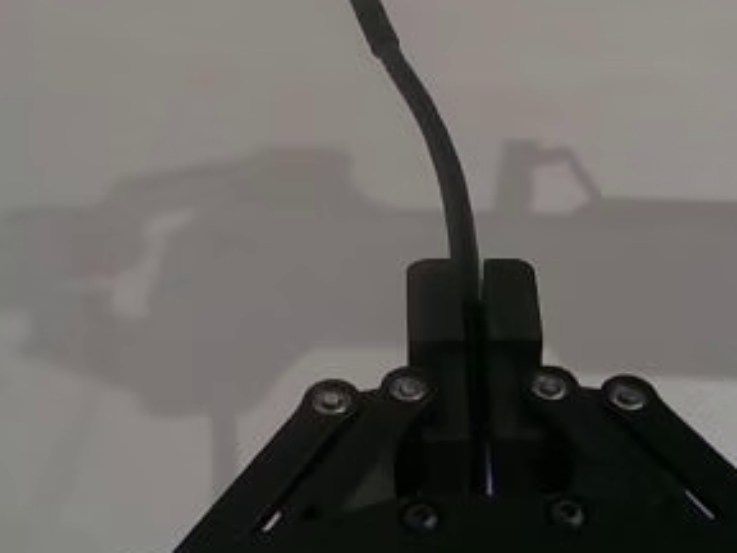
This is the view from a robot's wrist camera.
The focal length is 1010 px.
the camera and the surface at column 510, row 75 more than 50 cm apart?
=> No
